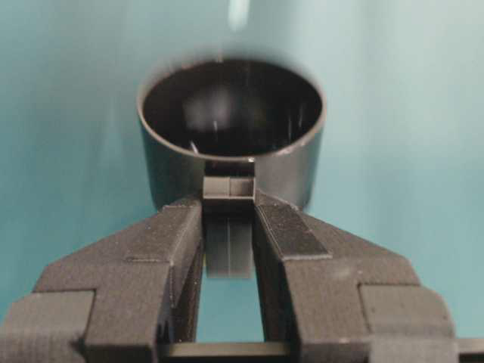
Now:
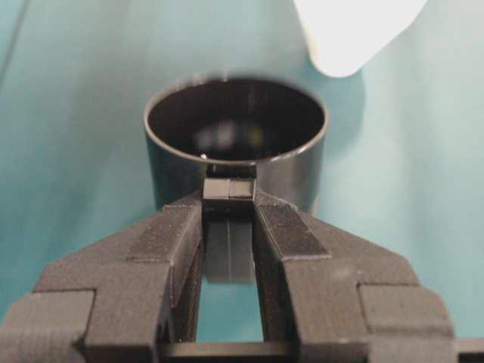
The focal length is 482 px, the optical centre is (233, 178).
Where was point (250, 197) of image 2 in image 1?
moved
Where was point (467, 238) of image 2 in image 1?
[396, 36]
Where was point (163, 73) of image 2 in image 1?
out of view
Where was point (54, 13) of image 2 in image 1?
out of view
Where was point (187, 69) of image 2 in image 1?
out of view
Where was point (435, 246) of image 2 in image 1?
[371, 39]
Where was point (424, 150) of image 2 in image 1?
out of view
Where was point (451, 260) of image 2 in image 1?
[382, 49]
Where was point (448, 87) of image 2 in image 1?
out of view
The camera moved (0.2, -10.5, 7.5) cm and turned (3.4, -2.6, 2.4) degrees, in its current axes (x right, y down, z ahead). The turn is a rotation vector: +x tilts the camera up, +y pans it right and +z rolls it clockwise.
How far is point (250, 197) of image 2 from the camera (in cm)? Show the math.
Match in image 1: it moved, so can't triangulate
Depth by eye ≈ 12.9 cm
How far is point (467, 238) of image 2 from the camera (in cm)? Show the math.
Match in image 1: (396, 36)
Lens distortion: small
Corrected for the turn = (396, 36) rotated by (-3.4, 2.6, -2.4) degrees = (412, 57)
Disparity in y = 57 - 238 = -181 px
Pixels from centre = 57 - 178 = -121 px
Depth = (focal length * move down - pixels from centre * move ahead) / disparity = (482 * (-10.5) - (-121) * 7.5) / (-181) = (-5061 - (-907.5)) / (-181) = -4153.5 / (-181) = 22.9 cm
